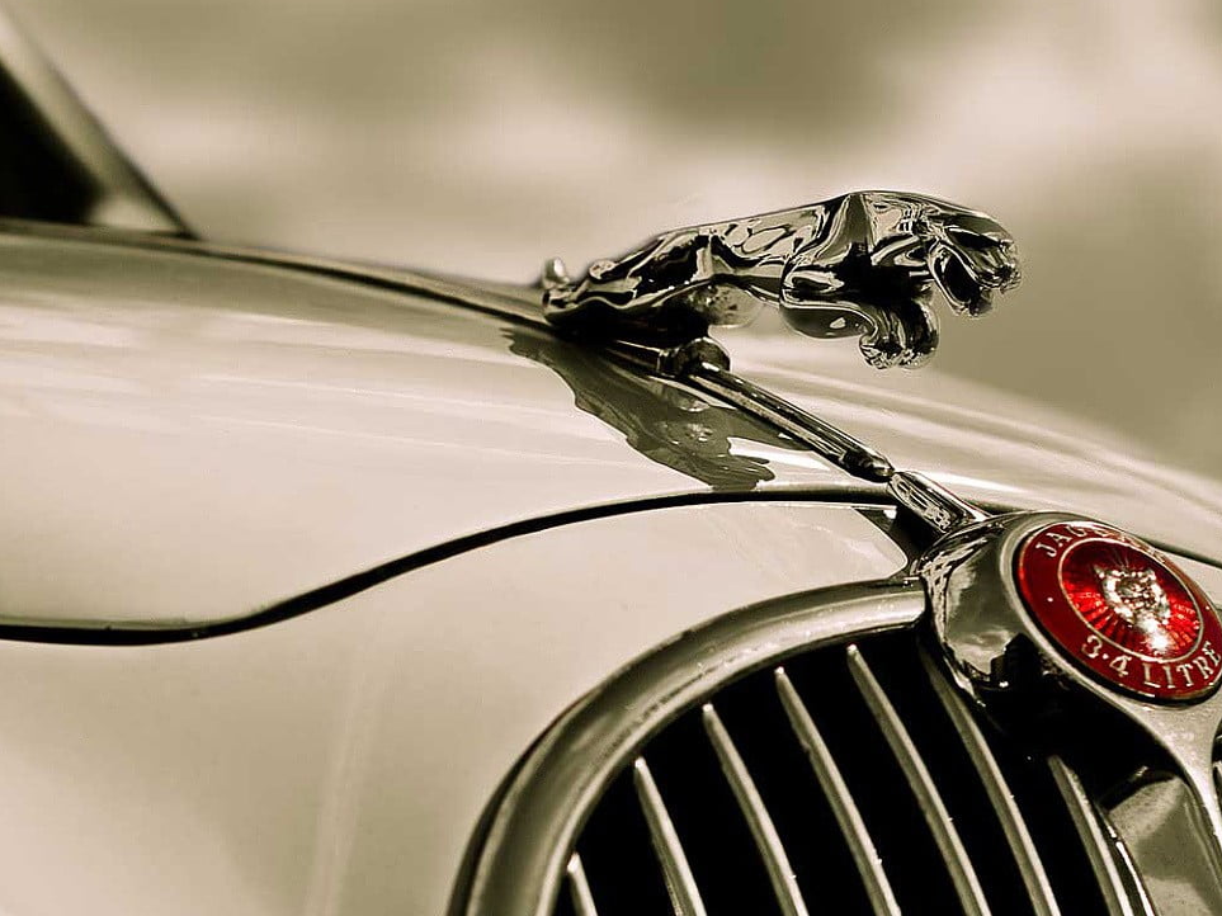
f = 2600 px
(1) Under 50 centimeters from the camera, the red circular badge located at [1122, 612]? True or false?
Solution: false
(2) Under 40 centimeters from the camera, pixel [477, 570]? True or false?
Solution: false
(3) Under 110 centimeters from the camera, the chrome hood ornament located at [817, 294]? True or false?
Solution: true
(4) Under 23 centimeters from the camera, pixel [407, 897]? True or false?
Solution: false
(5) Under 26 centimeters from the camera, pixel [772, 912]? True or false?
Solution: false
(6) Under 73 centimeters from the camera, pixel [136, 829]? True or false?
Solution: true
